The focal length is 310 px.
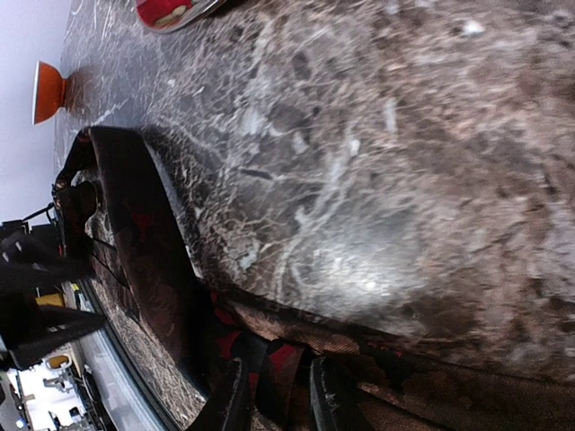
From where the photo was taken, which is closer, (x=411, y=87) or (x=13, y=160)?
(x=411, y=87)

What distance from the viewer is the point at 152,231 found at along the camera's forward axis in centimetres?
13.2

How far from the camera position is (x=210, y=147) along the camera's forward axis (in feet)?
0.410

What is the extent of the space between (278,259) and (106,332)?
35.2 centimetres

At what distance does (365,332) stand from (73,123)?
0.447 metres

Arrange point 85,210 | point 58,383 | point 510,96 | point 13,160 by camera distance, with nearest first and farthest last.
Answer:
1. point 510,96
2. point 85,210
3. point 13,160
4. point 58,383

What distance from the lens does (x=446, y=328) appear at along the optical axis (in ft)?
0.219

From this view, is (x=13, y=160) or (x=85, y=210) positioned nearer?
(x=85, y=210)

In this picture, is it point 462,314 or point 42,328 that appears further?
point 42,328

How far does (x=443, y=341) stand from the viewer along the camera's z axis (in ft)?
0.221

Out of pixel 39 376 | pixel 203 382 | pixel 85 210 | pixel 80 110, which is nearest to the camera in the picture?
pixel 203 382

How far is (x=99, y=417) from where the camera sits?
0.636 m

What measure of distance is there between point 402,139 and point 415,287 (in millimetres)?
38

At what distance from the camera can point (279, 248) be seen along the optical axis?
0.341ft

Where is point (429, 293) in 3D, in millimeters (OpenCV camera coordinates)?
(38, 19, 70)

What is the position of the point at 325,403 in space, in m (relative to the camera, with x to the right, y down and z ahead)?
(0.012, 0.049, 0.070)

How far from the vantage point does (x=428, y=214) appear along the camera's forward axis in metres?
0.068

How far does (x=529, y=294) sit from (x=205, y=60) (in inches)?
5.62

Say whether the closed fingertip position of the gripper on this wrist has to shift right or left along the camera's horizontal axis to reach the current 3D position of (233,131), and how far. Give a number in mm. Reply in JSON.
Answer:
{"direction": "left", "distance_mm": 18}

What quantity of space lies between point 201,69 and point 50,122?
2.253ft

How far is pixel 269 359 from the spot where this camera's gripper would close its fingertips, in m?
0.007

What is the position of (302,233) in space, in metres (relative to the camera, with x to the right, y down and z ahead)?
(0.007, 0.006, 0.096)

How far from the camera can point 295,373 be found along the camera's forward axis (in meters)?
0.090

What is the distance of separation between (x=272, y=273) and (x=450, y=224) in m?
0.063

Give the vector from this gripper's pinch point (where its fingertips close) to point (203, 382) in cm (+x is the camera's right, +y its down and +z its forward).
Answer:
(-3.6, 2.5, 3.3)

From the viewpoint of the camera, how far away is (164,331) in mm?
126

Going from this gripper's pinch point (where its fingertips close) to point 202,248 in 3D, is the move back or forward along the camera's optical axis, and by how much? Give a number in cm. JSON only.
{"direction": "forward", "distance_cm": 4.4}
